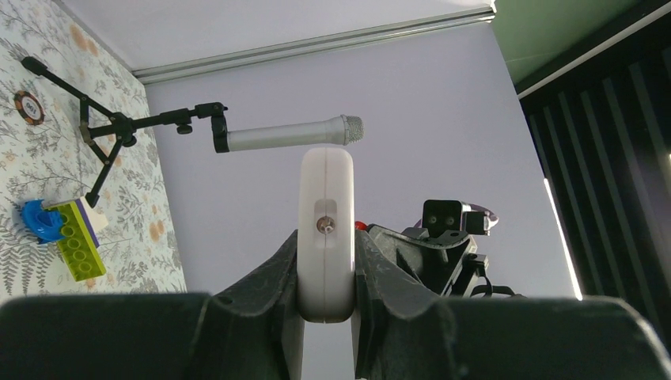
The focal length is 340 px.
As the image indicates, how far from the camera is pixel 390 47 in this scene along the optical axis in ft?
2.98

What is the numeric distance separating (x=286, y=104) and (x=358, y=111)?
0.19 metres

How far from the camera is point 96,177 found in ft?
1.66

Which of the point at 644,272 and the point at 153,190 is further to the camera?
the point at 644,272

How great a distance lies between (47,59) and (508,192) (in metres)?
0.97

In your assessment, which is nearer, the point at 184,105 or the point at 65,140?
the point at 65,140

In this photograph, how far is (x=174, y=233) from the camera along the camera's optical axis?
2.529 feet

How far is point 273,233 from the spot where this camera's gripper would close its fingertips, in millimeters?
701

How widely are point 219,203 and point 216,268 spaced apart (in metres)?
0.15

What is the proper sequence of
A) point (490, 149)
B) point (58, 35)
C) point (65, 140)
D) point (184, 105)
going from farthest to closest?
point (490, 149), point (184, 105), point (58, 35), point (65, 140)

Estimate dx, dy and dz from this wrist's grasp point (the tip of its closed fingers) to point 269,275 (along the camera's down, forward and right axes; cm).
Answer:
(0.4, -5.6, -1.6)

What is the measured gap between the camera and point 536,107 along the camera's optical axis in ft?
7.88

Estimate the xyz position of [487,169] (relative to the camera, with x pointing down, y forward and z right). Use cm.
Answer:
(-6.3, 89.4, 39.6)

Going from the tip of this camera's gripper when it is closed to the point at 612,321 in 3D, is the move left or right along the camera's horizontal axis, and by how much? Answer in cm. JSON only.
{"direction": "right", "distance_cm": 3.0}

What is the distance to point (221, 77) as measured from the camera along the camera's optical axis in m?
0.86

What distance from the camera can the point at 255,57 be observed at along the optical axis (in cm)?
85.0

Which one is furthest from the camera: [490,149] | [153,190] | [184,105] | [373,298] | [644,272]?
[644,272]

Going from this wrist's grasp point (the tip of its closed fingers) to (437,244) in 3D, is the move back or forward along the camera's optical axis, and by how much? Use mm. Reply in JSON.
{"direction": "forward", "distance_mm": 113}

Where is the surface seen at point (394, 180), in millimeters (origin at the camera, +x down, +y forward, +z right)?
(-32, 870, 146)

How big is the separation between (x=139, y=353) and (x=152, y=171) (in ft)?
2.63

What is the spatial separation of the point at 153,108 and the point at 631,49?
7.544 feet

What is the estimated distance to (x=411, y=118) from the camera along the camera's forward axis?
0.89 metres

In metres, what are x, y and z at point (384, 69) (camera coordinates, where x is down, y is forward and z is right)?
(-0.330, 0.900, 0.125)

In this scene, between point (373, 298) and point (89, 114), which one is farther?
point (89, 114)

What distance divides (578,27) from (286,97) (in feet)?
5.79

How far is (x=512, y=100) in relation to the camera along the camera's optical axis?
3.030 ft

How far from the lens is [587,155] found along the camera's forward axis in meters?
2.13
